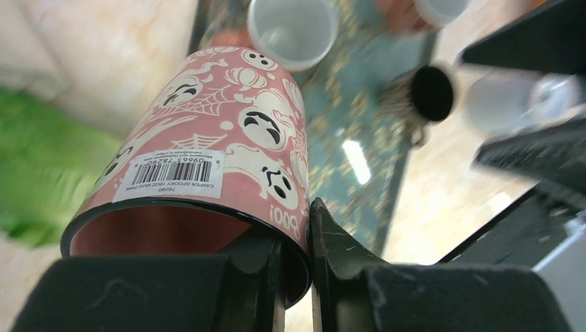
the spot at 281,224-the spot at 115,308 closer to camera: The spot at 115,308.
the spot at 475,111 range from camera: 45.6 cm.
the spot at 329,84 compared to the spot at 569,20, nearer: The spot at 569,20.
